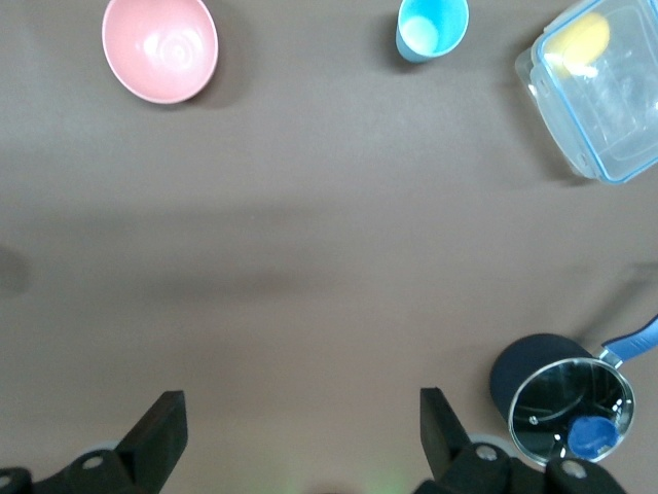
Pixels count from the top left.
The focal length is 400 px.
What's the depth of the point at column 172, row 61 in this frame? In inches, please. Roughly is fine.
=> 20 in.
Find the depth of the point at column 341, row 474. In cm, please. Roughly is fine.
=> I'd estimate 66 cm.
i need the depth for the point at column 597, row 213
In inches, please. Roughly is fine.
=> It's 22 in away.
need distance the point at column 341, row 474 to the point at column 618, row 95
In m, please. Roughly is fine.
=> That's roughly 0.68 m.
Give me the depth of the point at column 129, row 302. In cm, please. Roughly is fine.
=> Its depth is about 59 cm.
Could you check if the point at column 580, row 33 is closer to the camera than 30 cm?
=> no
